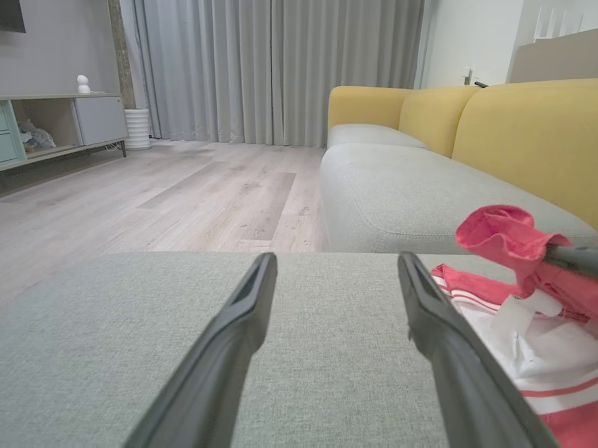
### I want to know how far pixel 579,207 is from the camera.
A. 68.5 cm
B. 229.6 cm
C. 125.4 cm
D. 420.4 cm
A.

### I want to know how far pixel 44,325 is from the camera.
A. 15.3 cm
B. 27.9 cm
B.

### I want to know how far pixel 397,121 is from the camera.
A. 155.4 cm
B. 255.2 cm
B.

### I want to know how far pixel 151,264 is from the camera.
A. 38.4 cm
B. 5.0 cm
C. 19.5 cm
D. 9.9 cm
A.

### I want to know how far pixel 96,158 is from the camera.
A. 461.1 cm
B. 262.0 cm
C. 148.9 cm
B.

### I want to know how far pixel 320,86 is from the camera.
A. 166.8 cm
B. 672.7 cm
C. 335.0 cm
C.

